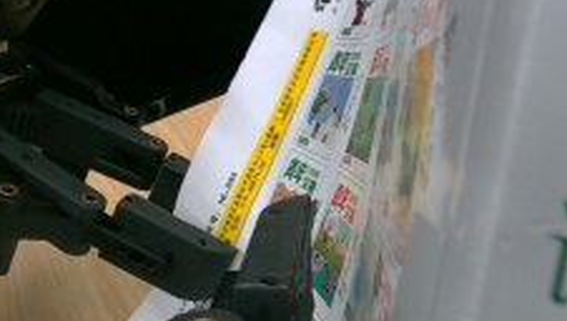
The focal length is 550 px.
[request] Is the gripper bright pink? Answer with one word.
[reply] No
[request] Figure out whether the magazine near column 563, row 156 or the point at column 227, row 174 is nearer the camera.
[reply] Of the point at column 227, row 174 and the magazine near column 563, row 156, the camera is closer to the magazine near column 563, row 156.
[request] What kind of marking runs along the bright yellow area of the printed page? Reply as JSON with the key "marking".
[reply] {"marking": "dark printed text"}
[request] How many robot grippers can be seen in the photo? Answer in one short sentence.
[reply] There is one gripper in the photo.
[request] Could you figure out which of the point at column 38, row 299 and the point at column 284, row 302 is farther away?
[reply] Between the point at column 284, row 302 and the point at column 38, row 299, the one that lies farther from the camera is the point at column 38, row 299.
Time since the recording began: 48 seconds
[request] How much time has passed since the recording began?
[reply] 48 seconds
